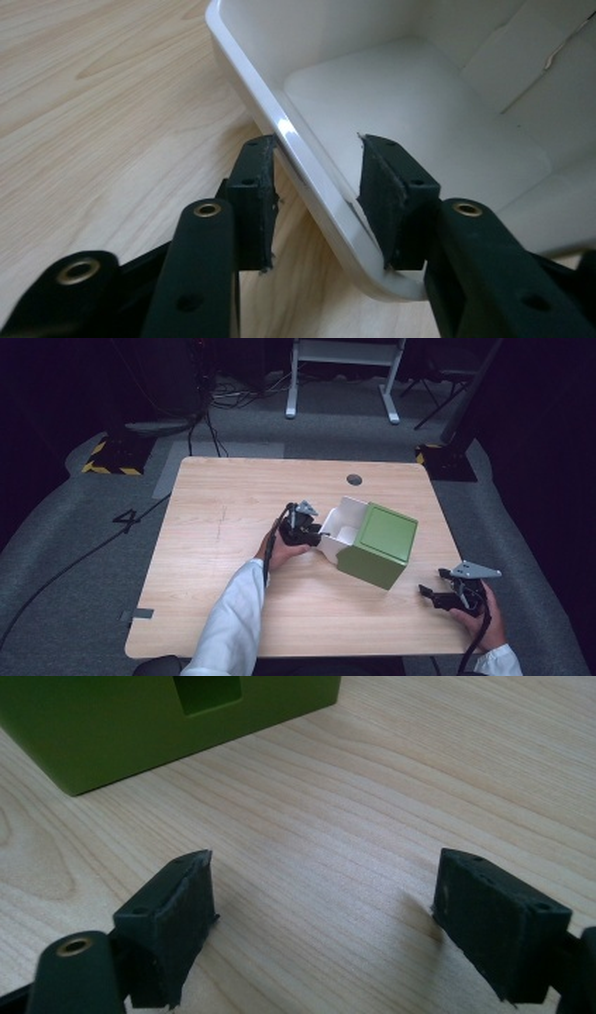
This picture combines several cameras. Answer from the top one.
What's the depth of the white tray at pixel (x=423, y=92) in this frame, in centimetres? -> 19.3
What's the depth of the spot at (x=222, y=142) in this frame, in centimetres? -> 15.8
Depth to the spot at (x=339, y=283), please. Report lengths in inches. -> 5.2
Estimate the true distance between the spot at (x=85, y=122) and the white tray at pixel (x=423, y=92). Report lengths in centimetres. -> 19.2
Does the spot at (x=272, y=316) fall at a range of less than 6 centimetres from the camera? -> no
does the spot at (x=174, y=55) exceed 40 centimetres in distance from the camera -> no
